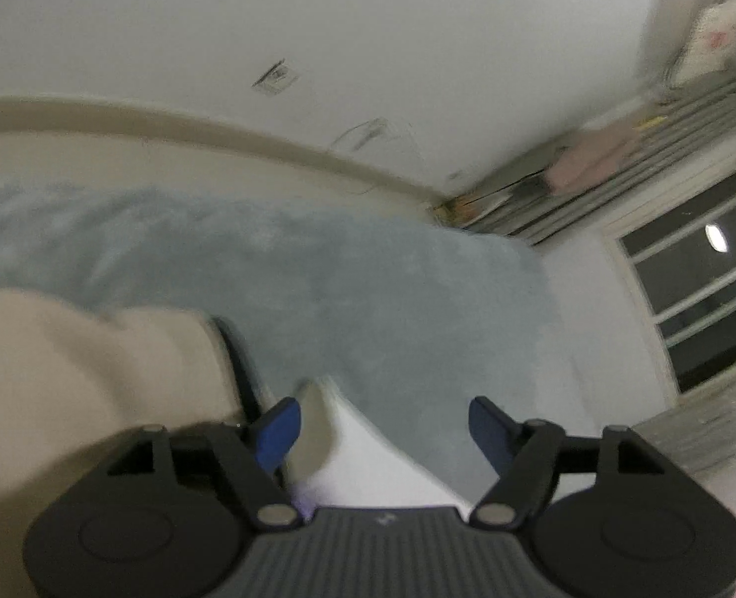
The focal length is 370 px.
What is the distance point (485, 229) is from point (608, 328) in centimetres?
107.2

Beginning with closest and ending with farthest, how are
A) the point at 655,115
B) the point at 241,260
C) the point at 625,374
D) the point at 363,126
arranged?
the point at 241,260, the point at 363,126, the point at 655,115, the point at 625,374

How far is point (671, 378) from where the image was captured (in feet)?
6.127

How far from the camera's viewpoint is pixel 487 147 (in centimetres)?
180.1

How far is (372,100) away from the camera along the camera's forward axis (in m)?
1.117

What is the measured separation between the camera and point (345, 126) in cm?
120.2

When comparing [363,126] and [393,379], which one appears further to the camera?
[363,126]

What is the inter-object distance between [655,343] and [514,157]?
156.4cm

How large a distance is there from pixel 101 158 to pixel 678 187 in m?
2.917

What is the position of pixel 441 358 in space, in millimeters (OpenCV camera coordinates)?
(78, 63, 384)

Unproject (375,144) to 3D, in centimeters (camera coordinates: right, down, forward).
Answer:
(2.6, -62.4, 140.6)

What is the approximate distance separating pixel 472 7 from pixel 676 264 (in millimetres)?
2203

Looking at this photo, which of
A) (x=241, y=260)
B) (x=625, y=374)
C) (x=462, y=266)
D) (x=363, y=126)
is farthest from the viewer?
(x=625, y=374)

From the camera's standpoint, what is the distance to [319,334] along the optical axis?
0.823 feet

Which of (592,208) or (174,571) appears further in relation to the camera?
(592,208)

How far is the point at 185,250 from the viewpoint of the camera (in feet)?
0.645

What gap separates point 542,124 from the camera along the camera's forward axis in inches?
68.43

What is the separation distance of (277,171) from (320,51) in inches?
18.86

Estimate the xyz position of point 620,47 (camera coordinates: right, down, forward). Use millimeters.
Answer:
(1158, -1215, 1129)

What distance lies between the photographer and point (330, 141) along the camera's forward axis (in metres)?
1.254

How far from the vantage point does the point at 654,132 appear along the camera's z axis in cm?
160.3

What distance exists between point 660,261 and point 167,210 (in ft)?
9.079

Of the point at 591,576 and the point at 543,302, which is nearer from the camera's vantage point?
the point at 591,576
